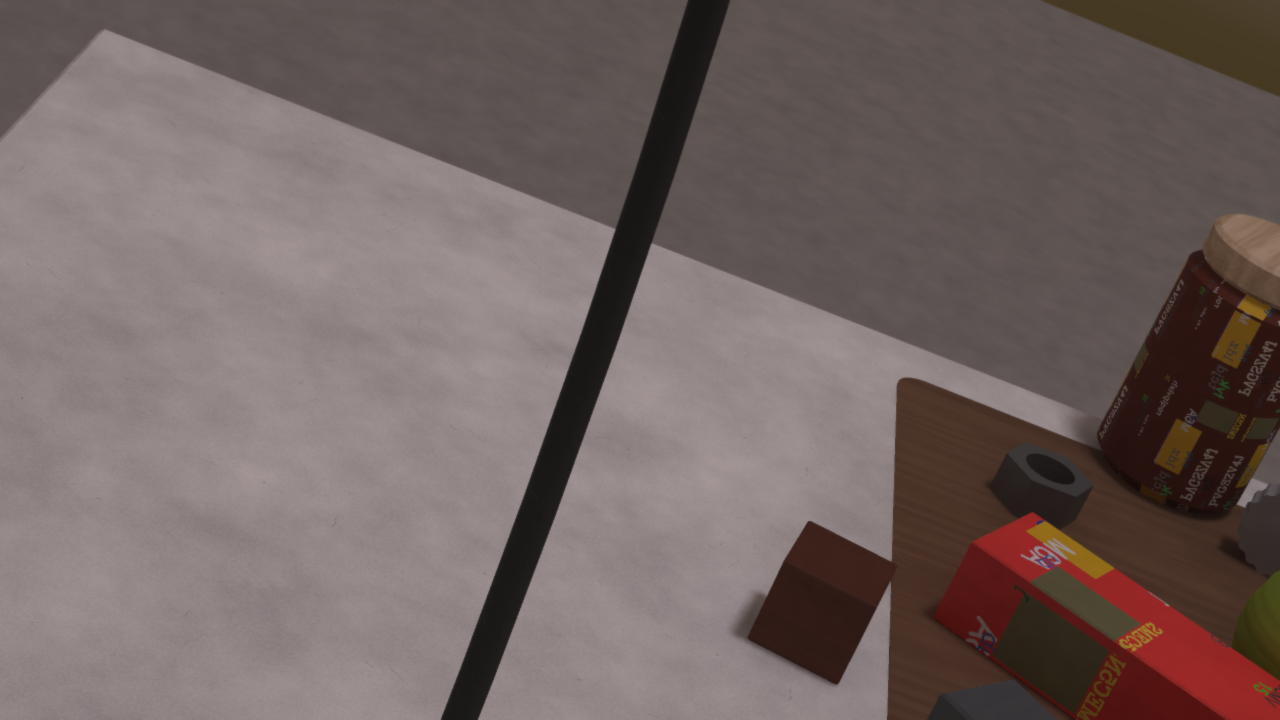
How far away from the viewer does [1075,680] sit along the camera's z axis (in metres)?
0.866

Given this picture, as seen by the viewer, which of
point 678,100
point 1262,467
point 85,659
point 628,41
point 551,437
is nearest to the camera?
point 678,100

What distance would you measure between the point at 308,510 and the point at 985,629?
24.0 centimetres

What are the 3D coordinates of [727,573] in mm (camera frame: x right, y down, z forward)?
(30, 73, 870)

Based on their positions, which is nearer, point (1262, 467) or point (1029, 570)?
point (1029, 570)

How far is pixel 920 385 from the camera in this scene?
106.2 centimetres

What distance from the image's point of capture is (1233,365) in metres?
1.014

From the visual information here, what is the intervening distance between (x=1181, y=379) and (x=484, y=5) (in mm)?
3162

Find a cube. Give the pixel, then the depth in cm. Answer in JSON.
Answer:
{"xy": [822, 602], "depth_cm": 82.4}

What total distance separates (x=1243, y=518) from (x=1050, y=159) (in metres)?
3.521

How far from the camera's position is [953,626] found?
88.9 cm

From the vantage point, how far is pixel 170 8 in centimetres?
361.3

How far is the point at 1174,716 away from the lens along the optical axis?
0.847m

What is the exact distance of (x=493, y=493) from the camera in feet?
2.816

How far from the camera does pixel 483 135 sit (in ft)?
11.922

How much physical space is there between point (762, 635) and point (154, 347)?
225mm

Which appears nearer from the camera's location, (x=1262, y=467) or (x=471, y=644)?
(x=471, y=644)

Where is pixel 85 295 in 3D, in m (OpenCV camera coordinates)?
(-0.189, -0.022, 0.872)
